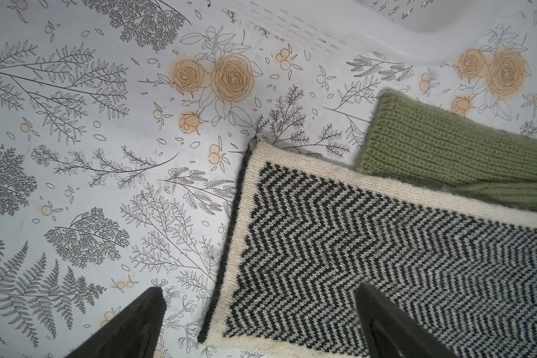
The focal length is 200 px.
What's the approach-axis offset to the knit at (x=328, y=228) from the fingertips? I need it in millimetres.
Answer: 101 millimetres
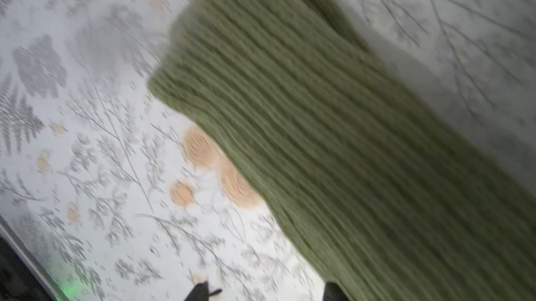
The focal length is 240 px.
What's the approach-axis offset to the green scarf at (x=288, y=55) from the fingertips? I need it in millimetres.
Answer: 80 millimetres
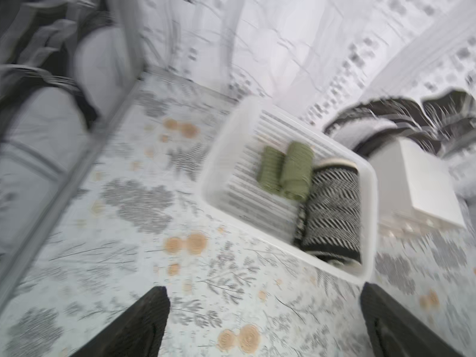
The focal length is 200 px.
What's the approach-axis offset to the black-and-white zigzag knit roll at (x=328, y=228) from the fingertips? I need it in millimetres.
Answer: 240 millimetres
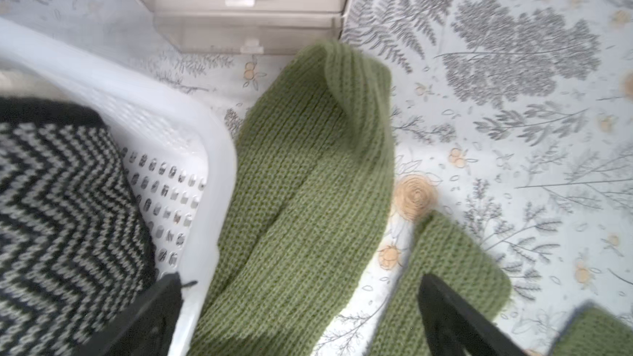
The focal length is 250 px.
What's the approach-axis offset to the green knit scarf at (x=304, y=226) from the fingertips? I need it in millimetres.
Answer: 106 millimetres
